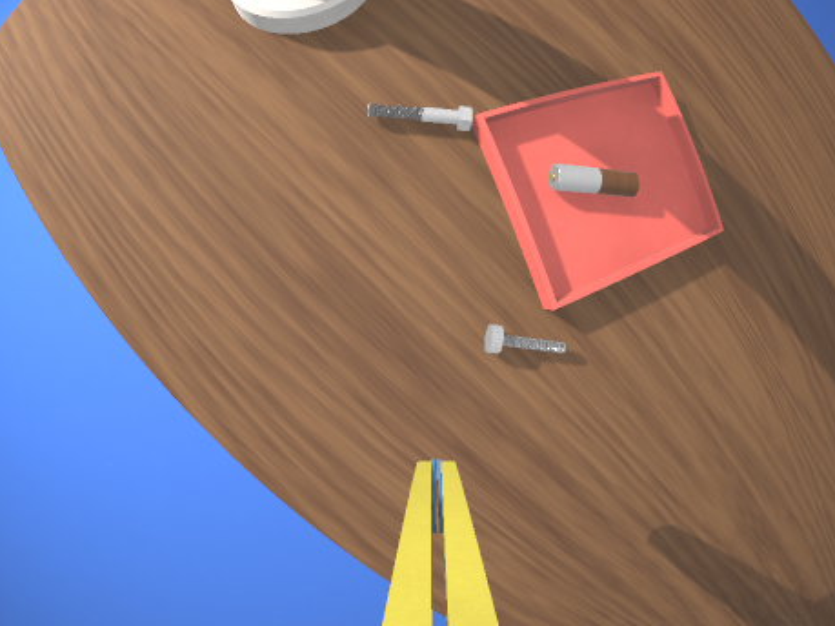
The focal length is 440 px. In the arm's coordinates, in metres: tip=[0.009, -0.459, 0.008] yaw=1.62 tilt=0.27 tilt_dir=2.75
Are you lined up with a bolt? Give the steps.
Bolt: at (497, 339)
Spot straight below the gripper: (415, 407)
Error right in the picture ≈ 0.040 m
Error up in the picture ≈ 0.036 m
Picture right, in the arm's axes = (cos(yaw), sin(yaw)) = (cos(1.62), sin(1.62)) = (-0.049, 0.999)
Picture up, in the arm's axes = (-sin(yaw), cos(yaw)) = (-0.999, -0.049)
Move = error right × picture right + error up × picture up = 0.040 × (-0.049, 0.999) + 0.036 × (-0.999, -0.049) = (-0.038, 0.038) m
Target = tip + move = (0.009, -0.459) + (-0.038, 0.038) = (-0.029, -0.421) m
Distance to move = √((-0.038)² + 0.038²) = 0.054 m
Lined up (within 0.02 m)? 0.054 ≥ 0.02, so no
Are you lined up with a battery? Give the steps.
Battery: at (593, 181)
Spot straight below the gripper: (415, 407)
Error right in the picture ≈ 0.095 m
Error up in the picture ≈ 0.116 m
Picture right, in the arm's axes = (cos(yaw), sin(yaw)) = (cos(1.62), sin(1.62)) = (-0.049, 0.999)
Picture up, in the arm's axes = (-sin(yaw), cos(yaw)) = (-0.999, -0.049)
Move = error right × picture right + error up × picture up = 0.095 × (-0.049, 0.999) + 0.116 × (-0.999, -0.049) = (-0.121, 0.089) m
Target = tip + move = (0.009, -0.459) + (-0.121, 0.089) = (-0.112, -0.370) m
Distance to move = √((-0.121)² + 0.089²) = 0.150 m
Lined up (within 0.02 m)? 0.150 ≥ 0.02, so no
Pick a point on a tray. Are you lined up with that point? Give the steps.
Tray: at (593, 221)
Spot straight below the gripper: (415, 407)
Error right in the picture ≈ 0.101 m
Error up in the picture ≈ 0.097 m
Picture right, in the arm's axes = (cos(yaw), sin(yaw)) = (cos(1.62), sin(1.62)) = (-0.049, 0.999)
Picture up, in the arm's axes = (-sin(yaw), cos(yaw)) = (-0.999, -0.049)
Move = error right × picture right + error up × picture up = 0.101 × (-0.049, 0.999) + 0.097 × (-0.999, -0.049) = (-0.102, 0.096) m
Target = tip + move = (0.009, -0.459) + (-0.102, 0.096) = (-0.093, -0.363) m
Distance to move = √((-0.102)² + 0.096²) = 0.140 m
Lined up (within 0.02 m)? 0.140 ≥ 0.02, so no
